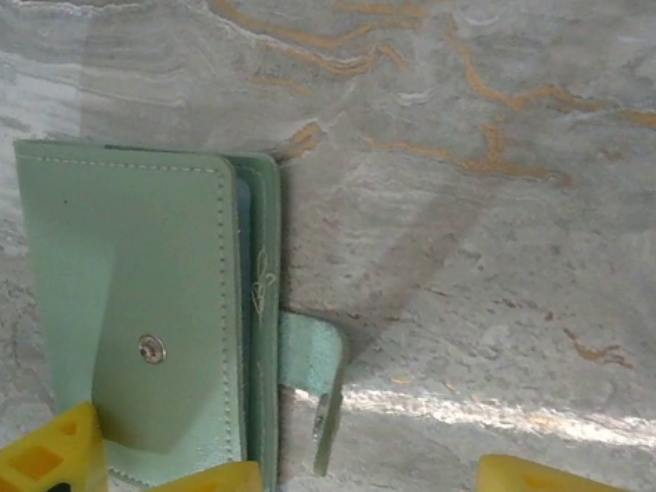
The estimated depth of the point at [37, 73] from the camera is 17.0 cm.
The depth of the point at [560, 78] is 11.2 cm.
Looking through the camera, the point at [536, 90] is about 11.5 cm away.
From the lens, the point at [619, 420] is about 11.7 cm away.
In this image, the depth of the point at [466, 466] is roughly 13.4 cm.
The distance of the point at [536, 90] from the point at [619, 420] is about 7.7 cm.
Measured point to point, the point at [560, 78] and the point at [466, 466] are 9.6 cm apart.
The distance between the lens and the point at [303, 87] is 13.6 cm.
